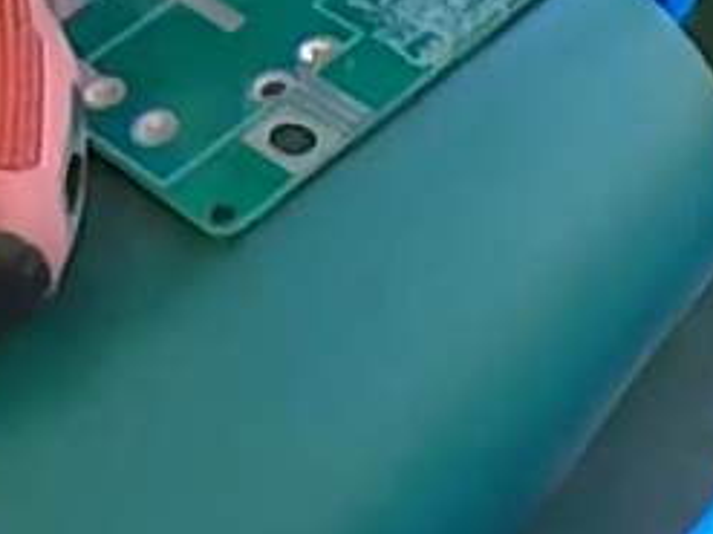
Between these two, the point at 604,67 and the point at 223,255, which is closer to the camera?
the point at 223,255

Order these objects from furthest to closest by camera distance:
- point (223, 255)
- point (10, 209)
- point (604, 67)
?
point (604, 67) > point (223, 255) > point (10, 209)

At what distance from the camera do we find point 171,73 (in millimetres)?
292

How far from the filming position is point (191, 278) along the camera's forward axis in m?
0.27

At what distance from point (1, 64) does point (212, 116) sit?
0.144 ft

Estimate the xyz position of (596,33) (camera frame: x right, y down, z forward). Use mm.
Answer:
(43, -42, 306)

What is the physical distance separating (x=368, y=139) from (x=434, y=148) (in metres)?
0.01

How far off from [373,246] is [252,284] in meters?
0.02

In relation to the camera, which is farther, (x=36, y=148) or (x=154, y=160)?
(x=154, y=160)

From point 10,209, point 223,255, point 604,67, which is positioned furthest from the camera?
point 604,67

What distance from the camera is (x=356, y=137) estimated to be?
278mm

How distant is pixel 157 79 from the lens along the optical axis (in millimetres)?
291

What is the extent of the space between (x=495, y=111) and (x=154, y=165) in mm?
59

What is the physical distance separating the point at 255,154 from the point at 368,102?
0.02m

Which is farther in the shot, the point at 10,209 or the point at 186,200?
the point at 186,200

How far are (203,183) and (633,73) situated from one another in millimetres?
85

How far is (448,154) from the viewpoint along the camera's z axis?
287 millimetres

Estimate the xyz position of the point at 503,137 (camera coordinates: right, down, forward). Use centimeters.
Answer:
(2.5, -2.2, 29.5)

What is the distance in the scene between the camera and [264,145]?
280 mm

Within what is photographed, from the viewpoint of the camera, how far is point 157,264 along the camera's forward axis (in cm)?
27.0

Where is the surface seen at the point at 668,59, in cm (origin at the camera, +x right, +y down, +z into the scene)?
(5.7, -3.8, 31.4)

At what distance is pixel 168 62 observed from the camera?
29.5 centimetres

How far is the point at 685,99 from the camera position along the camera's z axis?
317mm
